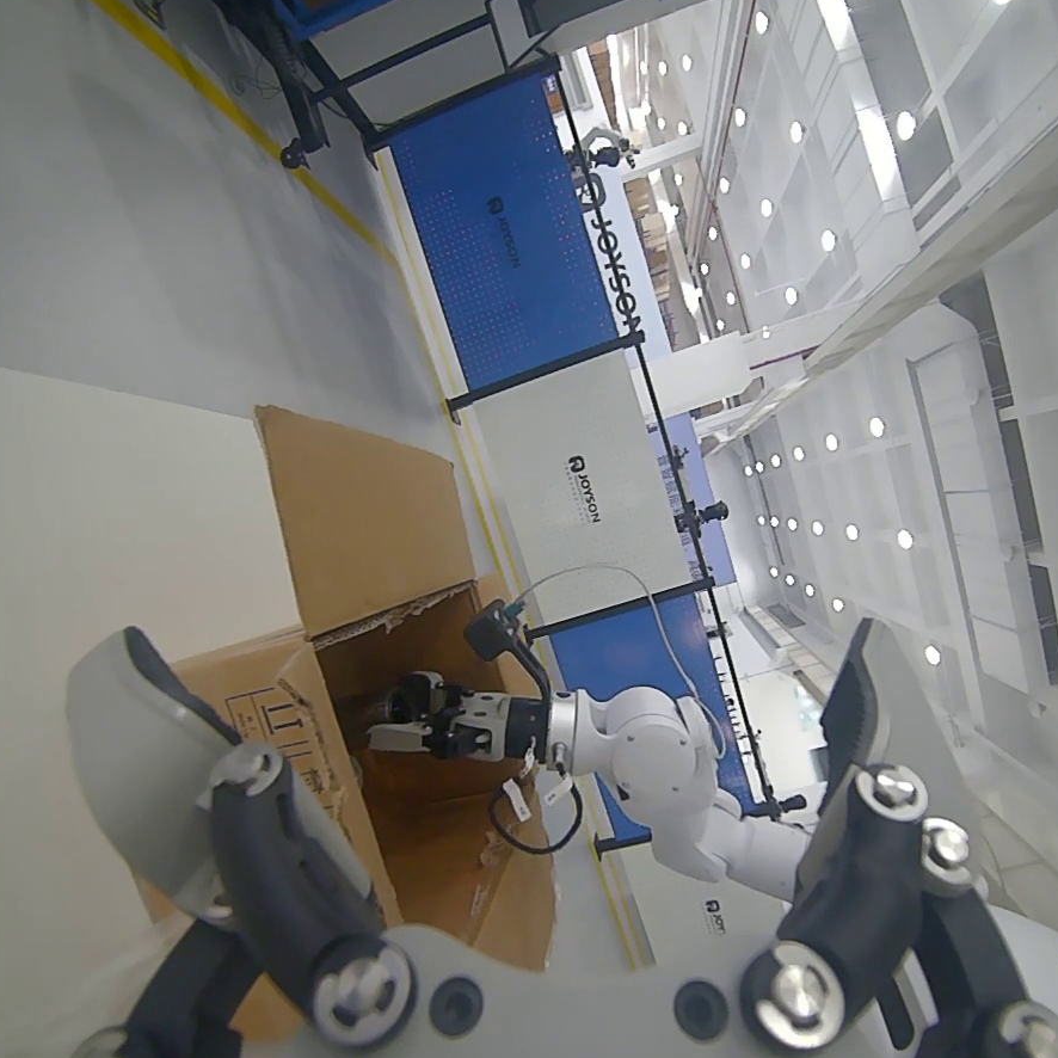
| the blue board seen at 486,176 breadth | 0.88m |
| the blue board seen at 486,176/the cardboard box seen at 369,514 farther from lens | the blue board |
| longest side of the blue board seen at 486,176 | 1.49m |
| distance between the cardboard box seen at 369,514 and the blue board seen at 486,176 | 3.51m |
